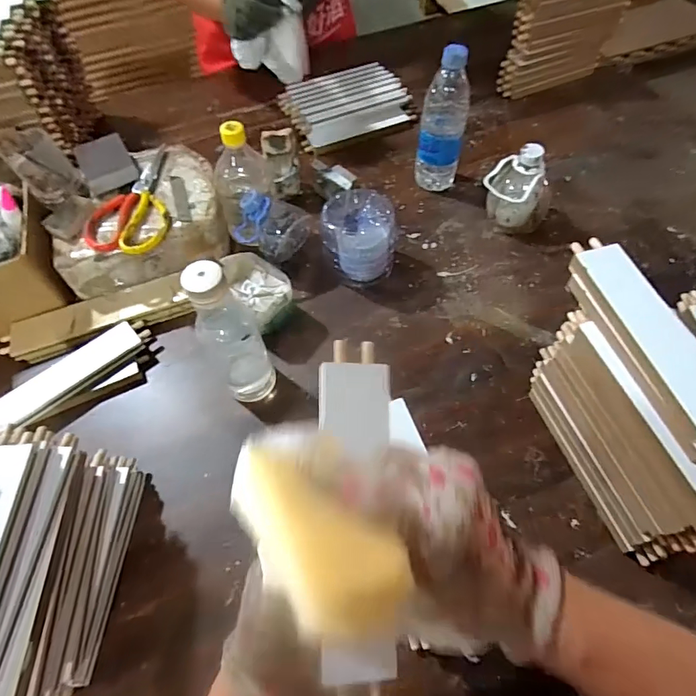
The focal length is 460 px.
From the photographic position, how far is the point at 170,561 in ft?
1.605

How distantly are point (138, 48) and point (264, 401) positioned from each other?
42.83 inches

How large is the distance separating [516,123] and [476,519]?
0.833 metres

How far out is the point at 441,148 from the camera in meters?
0.705

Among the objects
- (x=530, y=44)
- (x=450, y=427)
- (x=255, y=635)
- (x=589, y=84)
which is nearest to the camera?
(x=255, y=635)

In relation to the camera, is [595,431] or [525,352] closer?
[595,431]

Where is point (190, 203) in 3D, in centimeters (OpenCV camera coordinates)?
(-21.8, -19.9, 63.6)

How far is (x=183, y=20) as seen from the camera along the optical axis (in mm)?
1202

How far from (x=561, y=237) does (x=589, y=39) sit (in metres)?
0.446

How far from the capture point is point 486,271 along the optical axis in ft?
2.217

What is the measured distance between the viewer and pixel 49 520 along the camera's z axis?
391 millimetres

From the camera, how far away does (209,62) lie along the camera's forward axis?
1.039m

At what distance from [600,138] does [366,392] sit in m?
0.787

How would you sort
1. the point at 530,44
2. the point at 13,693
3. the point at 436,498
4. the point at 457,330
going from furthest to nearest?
1. the point at 530,44
2. the point at 457,330
3. the point at 13,693
4. the point at 436,498

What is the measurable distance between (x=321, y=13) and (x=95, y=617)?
1113 millimetres

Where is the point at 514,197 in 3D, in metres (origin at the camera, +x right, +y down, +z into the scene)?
(0.243, -0.219, 0.672)

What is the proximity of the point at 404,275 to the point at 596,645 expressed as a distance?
0.512 meters

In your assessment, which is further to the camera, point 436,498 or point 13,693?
point 13,693

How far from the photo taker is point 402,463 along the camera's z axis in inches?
9.61

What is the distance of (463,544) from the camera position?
0.219 metres

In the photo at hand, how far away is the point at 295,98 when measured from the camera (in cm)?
85.3

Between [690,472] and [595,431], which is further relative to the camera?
[595,431]

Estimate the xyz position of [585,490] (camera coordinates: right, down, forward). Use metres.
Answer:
(0.260, 0.156, 0.503)
